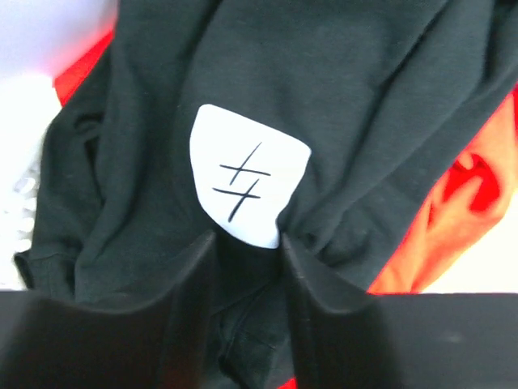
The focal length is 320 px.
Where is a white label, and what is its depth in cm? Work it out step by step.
Pixel: (247, 173)
Endpoints: (220, 226), (258, 122)
Size in pixels = sqrt((258 - 220)^2 + (226 - 122)^2) = 111 px
Actual size ≈ 4.2 cm
Depth = focal length * actual size / size in pixels = 320 * 4.2 / 111 = 12.1 cm
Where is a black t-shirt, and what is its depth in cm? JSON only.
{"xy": [146, 121], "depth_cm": 12.7}
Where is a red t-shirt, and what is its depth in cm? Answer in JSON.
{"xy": [461, 203], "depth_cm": 17.6}
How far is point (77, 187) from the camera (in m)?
0.148
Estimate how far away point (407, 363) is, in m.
0.030
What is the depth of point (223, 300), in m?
0.136
